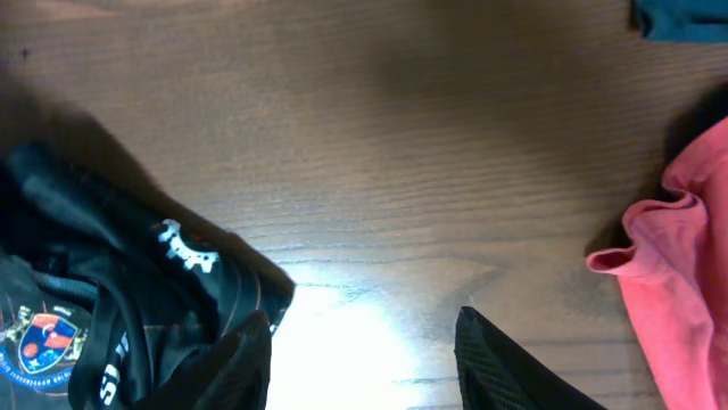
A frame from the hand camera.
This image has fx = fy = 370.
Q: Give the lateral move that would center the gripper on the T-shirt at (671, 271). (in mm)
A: Estimate: 177 mm to the right.
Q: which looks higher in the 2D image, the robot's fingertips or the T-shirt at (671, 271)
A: The T-shirt at (671, 271) is higher in the 2D image.
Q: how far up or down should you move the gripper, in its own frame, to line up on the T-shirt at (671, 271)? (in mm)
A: It's 51 mm down in the gripper's frame.
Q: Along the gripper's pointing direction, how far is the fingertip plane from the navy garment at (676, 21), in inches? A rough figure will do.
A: 7 in ahead.
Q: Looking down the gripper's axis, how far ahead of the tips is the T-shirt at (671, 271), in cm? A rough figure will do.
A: Estimated 10 cm.
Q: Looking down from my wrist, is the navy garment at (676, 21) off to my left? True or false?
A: False.
